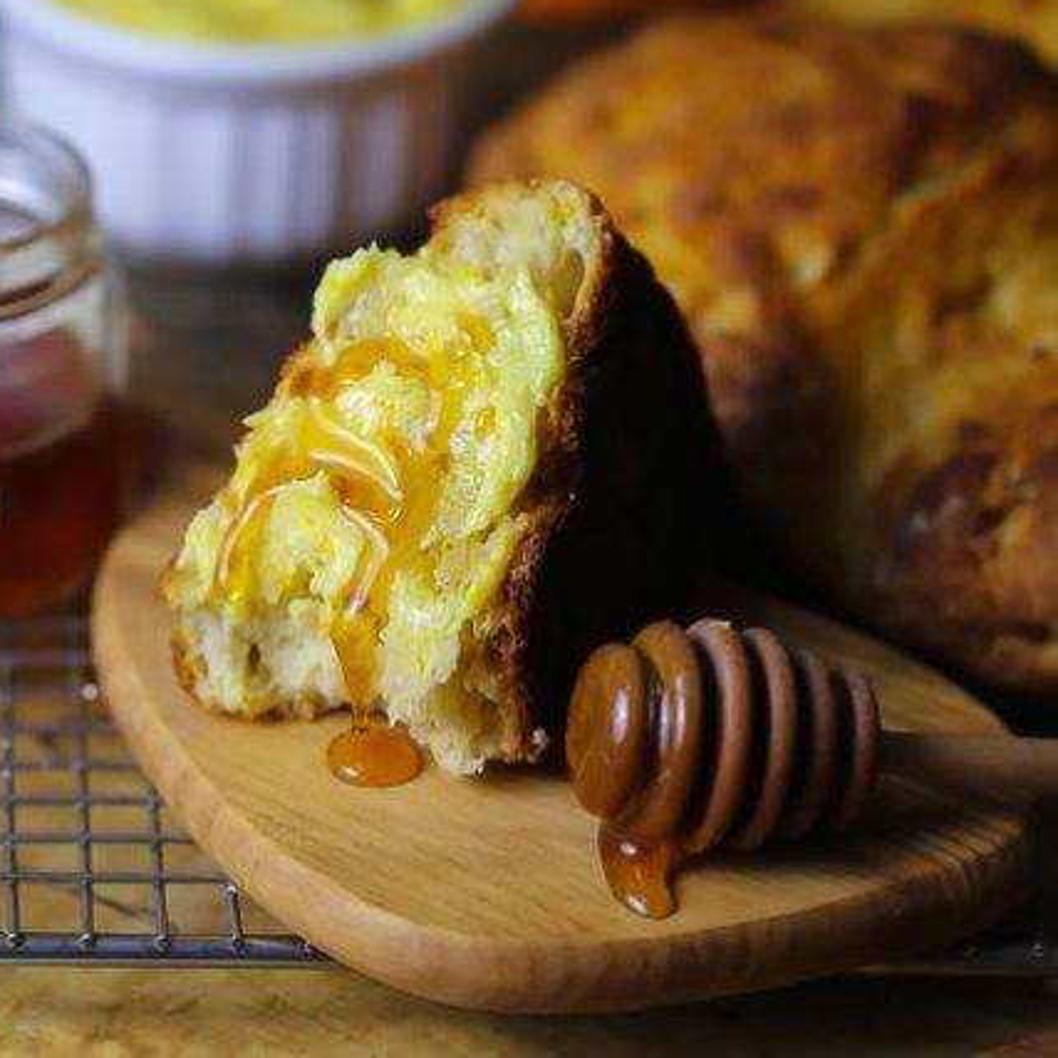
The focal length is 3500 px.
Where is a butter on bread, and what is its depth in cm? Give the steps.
Pixel: (454, 484)
Edges: (251, 717), (638, 256)
Apparent size = √((638 − 251)² + (717 − 256)²) = 602 px
Actual size ≈ 7.8 cm
Depth = focal length × actual size / apparent size = 3500 × 7.8 / 602 = 45.3 cm
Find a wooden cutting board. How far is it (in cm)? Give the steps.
Pixel: (533, 841)
Edges: (139, 759), (1017, 908)
Apparent size = √((1017 − 139)² + (908 − 759)²) = 891 px
Actual size ≈ 11.2 cm
Depth = focal length × actual size / apparent size = 3500 × 11.2 / 891 = 44.0 cm
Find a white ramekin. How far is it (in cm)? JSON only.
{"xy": [234, 100], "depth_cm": 58.7}
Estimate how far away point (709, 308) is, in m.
0.522
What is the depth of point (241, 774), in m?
0.456
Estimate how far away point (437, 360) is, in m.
0.456
